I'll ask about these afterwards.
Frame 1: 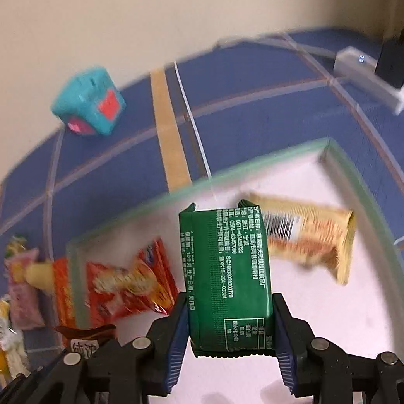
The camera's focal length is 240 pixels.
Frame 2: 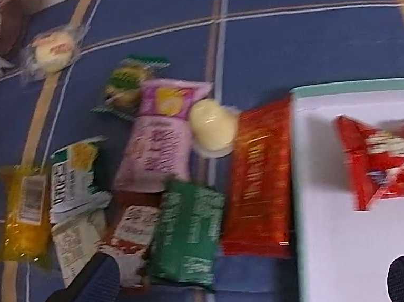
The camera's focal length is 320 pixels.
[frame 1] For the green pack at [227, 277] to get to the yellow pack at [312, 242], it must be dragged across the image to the right.
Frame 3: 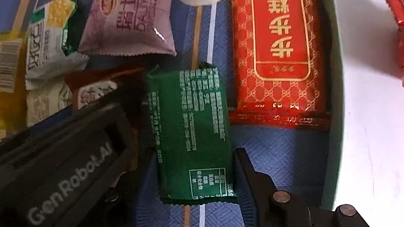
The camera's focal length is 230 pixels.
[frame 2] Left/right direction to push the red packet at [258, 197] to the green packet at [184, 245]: left.
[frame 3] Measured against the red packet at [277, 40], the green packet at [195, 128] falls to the left in the image.
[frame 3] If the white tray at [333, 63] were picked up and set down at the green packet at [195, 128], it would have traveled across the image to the left.
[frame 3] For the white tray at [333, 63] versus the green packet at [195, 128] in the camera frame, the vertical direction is up.
